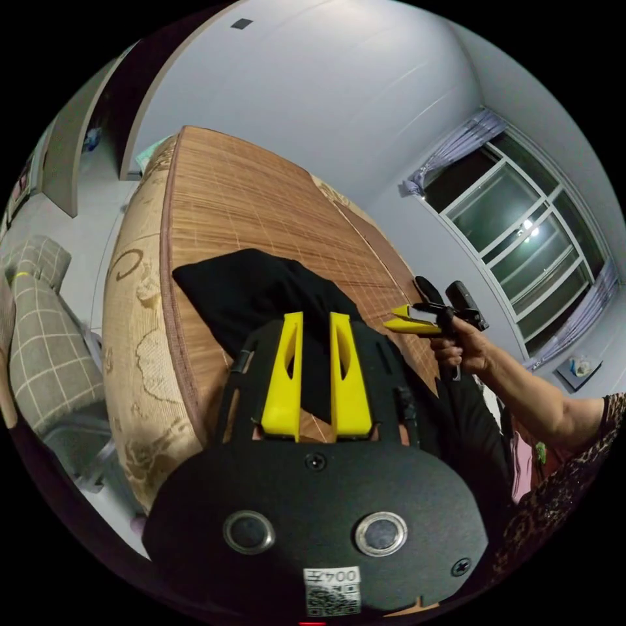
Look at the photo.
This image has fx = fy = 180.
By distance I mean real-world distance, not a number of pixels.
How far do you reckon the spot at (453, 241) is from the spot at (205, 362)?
2.94 metres.
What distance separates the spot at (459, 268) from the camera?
1.98 metres.
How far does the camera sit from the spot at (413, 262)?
2.36 metres.
